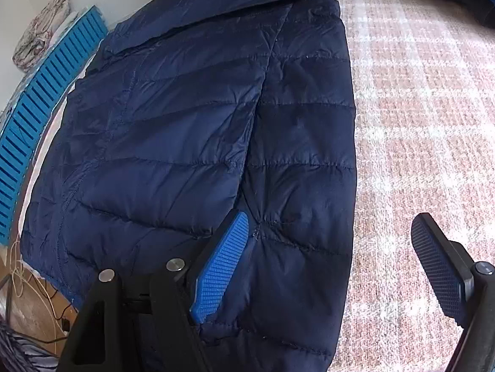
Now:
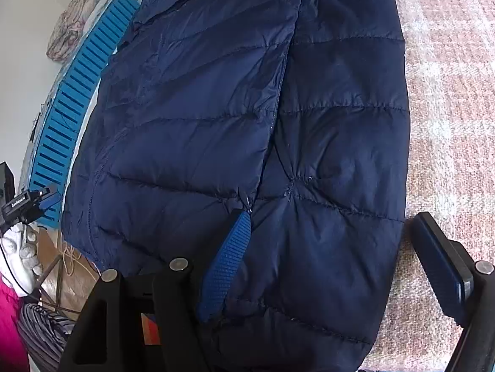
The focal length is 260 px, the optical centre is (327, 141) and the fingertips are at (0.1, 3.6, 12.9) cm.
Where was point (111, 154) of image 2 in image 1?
[82, 183]
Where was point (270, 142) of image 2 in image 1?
[239, 190]
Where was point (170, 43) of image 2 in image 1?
[143, 83]
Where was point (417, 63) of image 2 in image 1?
[365, 128]
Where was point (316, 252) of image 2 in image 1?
[282, 282]
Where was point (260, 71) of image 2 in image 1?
[230, 126]
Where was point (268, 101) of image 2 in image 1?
[237, 154]
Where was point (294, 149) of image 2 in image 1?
[261, 197]
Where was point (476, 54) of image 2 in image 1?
[416, 119]
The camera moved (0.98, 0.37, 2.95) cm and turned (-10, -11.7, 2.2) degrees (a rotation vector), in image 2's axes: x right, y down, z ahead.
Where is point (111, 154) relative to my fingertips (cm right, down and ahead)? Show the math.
Same point in image 1: (82, 183)
Lens distortion: too large to triangulate
Depth by eye ≈ 19.5 cm
Right of the camera ≈ -21.8 cm
Down from the camera ≈ 1.3 cm
Offset = (right, down, depth) − fingertips = (-21.8, 1.3, 19.5) − (0.1, 3.6, 12.9) = (-21.9, -2.3, 6.6) cm
Would the fingertips close on that exact spot? no
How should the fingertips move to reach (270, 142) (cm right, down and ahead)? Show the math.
Same point in image 1: (239, 190)
Lens distortion: too large to triangulate
Depth by eye ≈ 14.6 cm
Right of the camera = (x − centre x) × depth ÷ focal length = (270 − 327) × 14.6 ÷ 260 = -3.2 cm
Down from the camera = (y − centre y) × depth ÷ focal length = (142 − 141) × 14.6 ÷ 260 = 0.1 cm
Offset = (right, down, depth) − fingertips = (-3.2, 0.1, 14.6) − (0.1, 3.6, 12.9) = (-3.3, -3.5, 1.7) cm
Would the fingertips close on that exact spot? no
